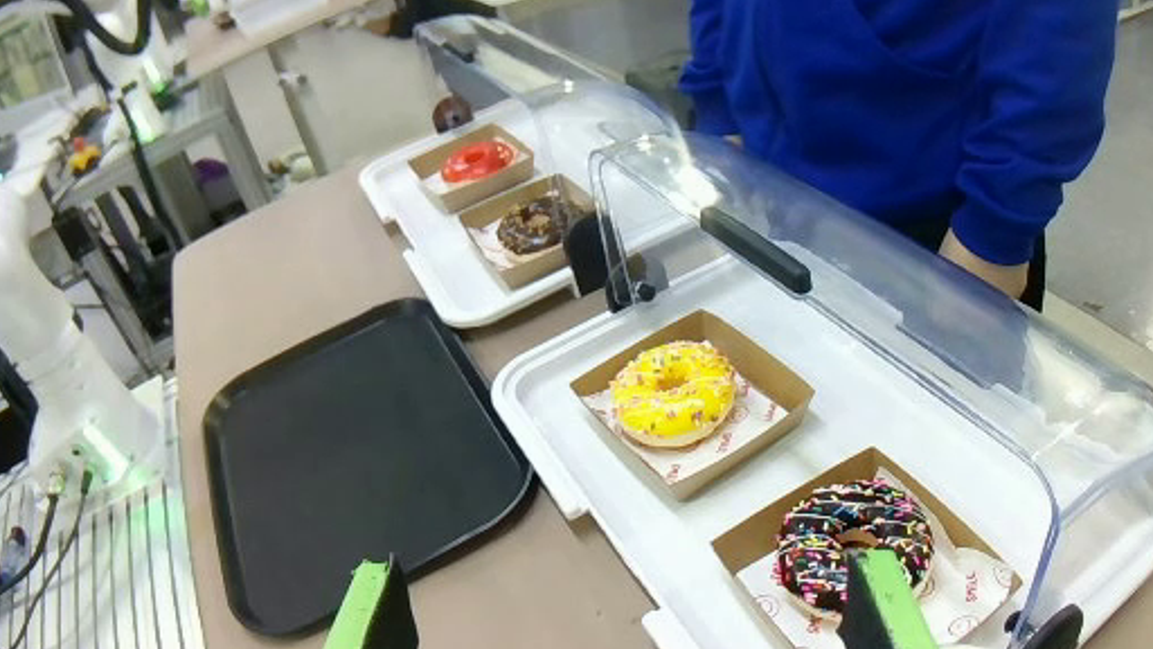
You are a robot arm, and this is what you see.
Prompt: If the gripper were lined up over the sprinkled chocolate donut at (874, 514) but meant to reach the yellow donut at (674, 390), which way should it shift in the image, left or right?
Response: left

Prompt: Would shifting the sprinkled chocolate donut at (874, 514) to the right, in the camera's view, reduce its clearance from the yellow donut at (674, 390)?
Response: no

Prompt: Suppose the shallow brown cardboard box at (755, 366) gets flicked horizontally so it crosses the whole picture before leaving. Does it go right or left?
Response: left

